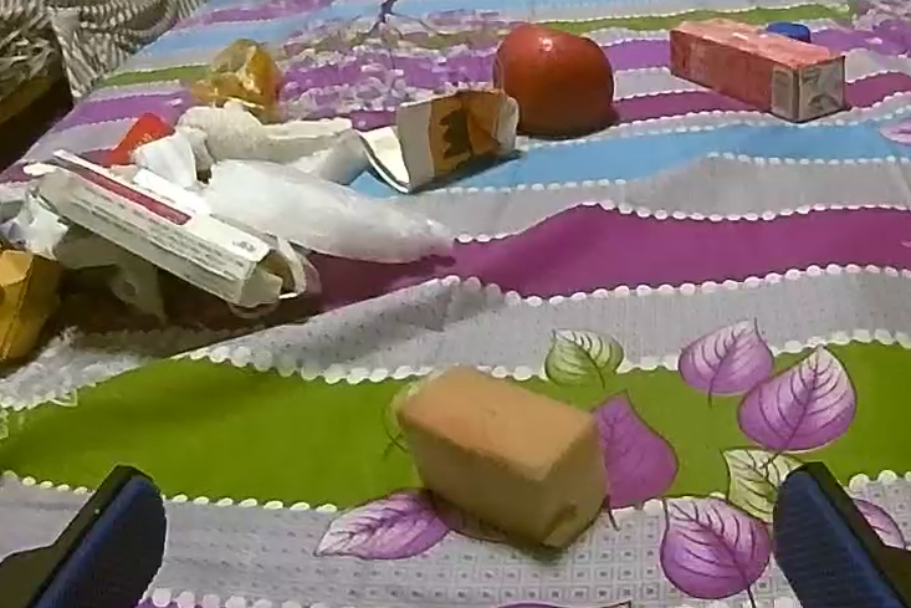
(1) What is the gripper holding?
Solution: The gripper isn't holding anything; its fingers are open.
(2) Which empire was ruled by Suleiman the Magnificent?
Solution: The Ottoman Empire
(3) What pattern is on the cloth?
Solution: Colourful wavy stripes with leaves
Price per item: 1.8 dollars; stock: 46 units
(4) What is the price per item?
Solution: The price per item is 1.8 dollars.
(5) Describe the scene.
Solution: A tan block sits on a colourful striped cloth between two dark gripper fingers. Behind it on the left is a pile of clutter with white plastic, a white carton and other packaging. A red rounded object and a pink box are further back.
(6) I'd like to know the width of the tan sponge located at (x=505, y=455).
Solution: 6.4 centimeters
